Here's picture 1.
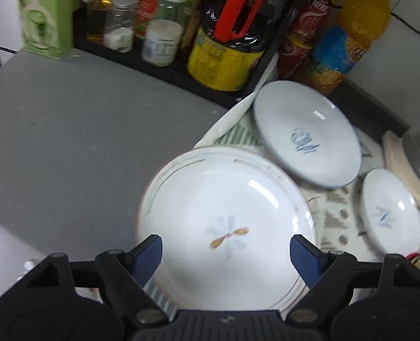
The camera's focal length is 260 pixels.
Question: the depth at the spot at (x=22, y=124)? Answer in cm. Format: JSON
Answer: {"value_cm": 27.9}

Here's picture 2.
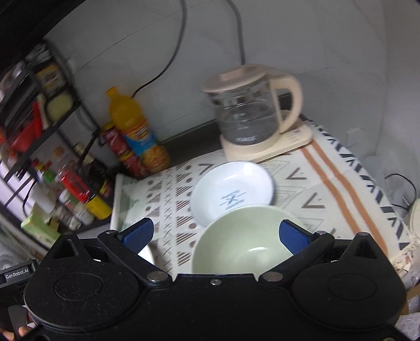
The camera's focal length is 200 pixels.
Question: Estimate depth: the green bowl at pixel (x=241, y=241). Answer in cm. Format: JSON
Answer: {"value_cm": 27.3}

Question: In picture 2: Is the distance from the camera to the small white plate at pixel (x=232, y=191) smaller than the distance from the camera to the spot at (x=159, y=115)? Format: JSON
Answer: {"value": true}

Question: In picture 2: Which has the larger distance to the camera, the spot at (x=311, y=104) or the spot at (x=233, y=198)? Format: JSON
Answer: {"value": "spot at (x=311, y=104)"}

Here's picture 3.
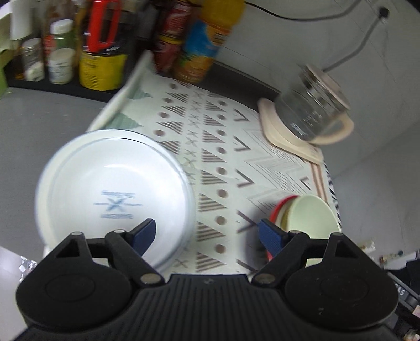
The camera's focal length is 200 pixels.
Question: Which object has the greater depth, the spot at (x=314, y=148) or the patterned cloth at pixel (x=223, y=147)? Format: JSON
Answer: {"value": "spot at (x=314, y=148)"}

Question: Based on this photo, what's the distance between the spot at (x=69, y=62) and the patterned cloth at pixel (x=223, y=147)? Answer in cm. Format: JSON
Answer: {"value_cm": 34.5}

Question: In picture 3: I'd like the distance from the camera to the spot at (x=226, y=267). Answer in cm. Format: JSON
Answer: {"value_cm": 26.4}

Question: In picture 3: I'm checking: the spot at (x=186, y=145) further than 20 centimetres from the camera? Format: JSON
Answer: {"value": true}

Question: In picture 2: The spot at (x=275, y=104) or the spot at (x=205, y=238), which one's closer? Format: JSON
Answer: {"value": "spot at (x=205, y=238)"}

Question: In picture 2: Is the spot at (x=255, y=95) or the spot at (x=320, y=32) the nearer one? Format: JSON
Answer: {"value": "spot at (x=255, y=95)"}

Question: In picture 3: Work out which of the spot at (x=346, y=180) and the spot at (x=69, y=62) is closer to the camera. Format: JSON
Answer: {"value": "spot at (x=69, y=62)"}

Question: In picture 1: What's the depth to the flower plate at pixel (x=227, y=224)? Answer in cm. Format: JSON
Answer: {"value_cm": 28.4}

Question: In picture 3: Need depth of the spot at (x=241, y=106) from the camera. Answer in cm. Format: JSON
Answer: {"value_cm": 44.6}

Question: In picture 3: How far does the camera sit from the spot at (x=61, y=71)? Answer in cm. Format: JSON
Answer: {"value_cm": 24.4}

